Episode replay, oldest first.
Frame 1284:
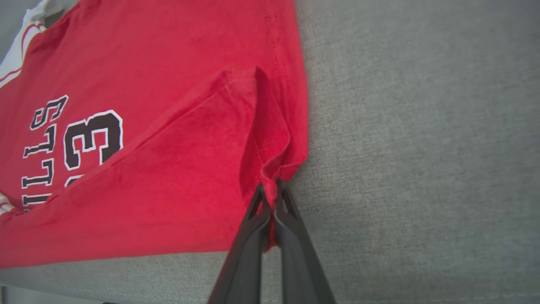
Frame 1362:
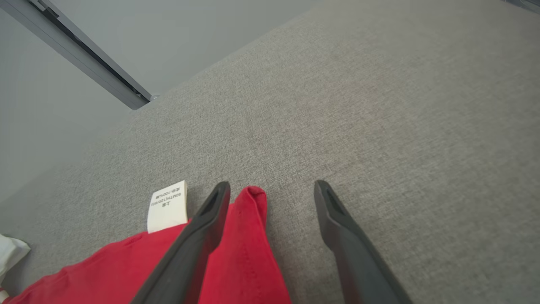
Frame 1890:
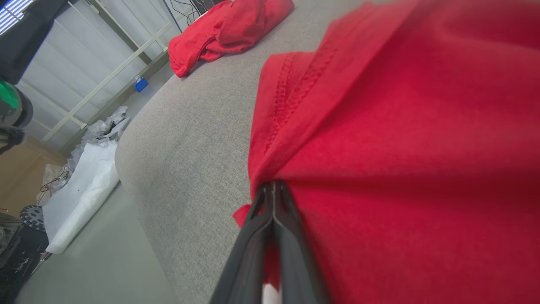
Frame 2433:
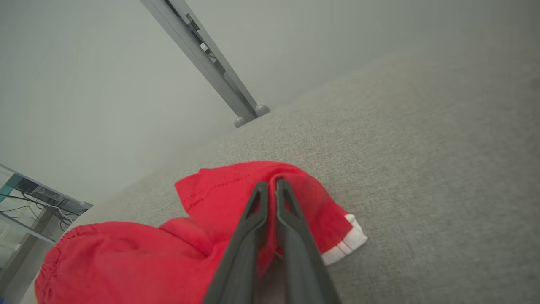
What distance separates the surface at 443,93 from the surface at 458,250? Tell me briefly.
Estimated: 122 mm.
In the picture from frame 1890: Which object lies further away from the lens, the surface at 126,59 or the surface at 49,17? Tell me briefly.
Probably the surface at 126,59.
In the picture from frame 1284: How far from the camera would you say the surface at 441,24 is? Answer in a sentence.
I'd estimate 96 mm.
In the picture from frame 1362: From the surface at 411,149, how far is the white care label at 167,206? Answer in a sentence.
It comes to 152 mm.
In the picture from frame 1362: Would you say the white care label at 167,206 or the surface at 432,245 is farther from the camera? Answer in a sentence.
The white care label at 167,206 is the farther one.
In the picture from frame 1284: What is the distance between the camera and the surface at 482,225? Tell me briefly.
Maybe 85 mm.
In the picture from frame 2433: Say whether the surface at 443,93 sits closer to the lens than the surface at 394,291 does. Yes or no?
no
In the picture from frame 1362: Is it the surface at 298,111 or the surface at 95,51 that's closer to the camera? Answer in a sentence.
The surface at 298,111 is the nearer one.
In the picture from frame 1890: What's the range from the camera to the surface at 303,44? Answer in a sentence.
The camera is 195 mm from the surface at 303,44.
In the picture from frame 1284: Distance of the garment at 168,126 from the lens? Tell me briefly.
126 mm or so.
